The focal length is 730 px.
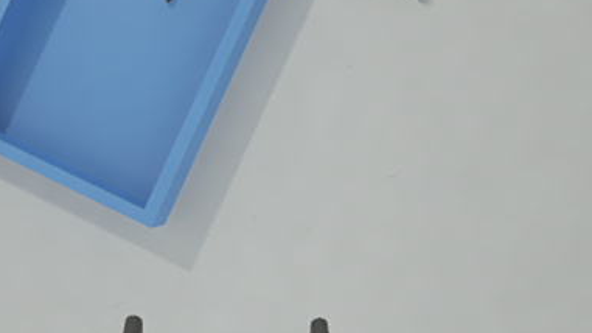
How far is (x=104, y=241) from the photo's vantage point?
0.352 metres

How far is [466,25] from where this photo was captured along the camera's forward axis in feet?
1.135

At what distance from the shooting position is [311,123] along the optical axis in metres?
0.348

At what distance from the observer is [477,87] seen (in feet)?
1.132

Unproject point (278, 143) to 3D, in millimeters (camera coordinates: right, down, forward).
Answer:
(-8, -11, 349)

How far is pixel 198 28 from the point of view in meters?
0.349

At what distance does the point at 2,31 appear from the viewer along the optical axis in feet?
1.102

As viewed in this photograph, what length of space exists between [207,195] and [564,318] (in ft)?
0.567

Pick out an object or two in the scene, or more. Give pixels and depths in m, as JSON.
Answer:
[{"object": "tray", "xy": [109, 30], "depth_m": 0.352}]

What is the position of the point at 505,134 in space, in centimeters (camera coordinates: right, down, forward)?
(9.7, -1.5, 34.4)

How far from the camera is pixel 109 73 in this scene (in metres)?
0.351

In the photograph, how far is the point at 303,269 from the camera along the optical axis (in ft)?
1.138
